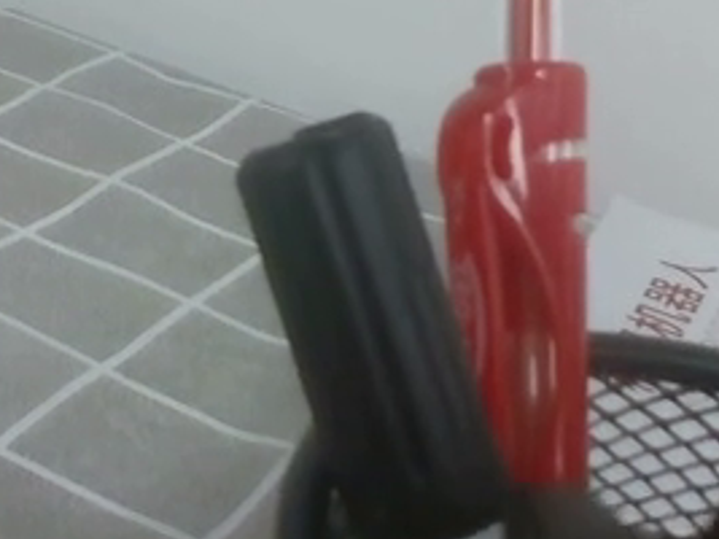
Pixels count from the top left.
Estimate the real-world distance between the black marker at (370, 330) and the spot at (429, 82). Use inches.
14 inches

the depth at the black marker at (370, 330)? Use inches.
6 inches

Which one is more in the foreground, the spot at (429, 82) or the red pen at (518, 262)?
the red pen at (518, 262)

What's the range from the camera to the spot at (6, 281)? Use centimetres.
37 centimetres

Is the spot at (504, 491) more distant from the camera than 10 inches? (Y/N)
N

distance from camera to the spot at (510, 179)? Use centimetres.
17 centimetres

